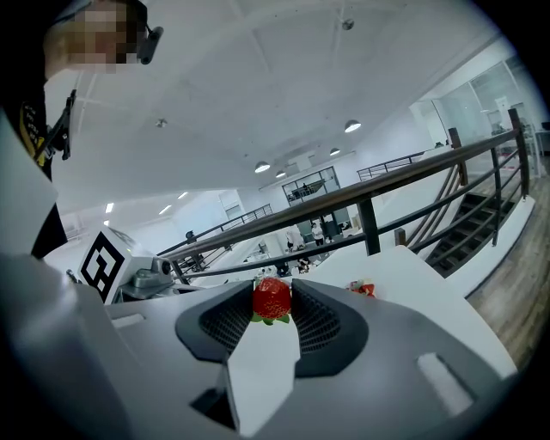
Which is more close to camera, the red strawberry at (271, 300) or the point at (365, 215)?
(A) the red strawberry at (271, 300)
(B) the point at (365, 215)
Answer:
A
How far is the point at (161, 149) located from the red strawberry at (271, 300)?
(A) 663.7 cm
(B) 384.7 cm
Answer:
B
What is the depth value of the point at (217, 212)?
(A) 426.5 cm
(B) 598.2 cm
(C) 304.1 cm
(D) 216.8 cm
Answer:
B
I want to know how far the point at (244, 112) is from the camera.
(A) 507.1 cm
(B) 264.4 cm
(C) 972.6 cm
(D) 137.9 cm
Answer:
B
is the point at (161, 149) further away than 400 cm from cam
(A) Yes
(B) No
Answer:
B
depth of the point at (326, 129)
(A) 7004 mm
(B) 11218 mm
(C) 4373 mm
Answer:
C
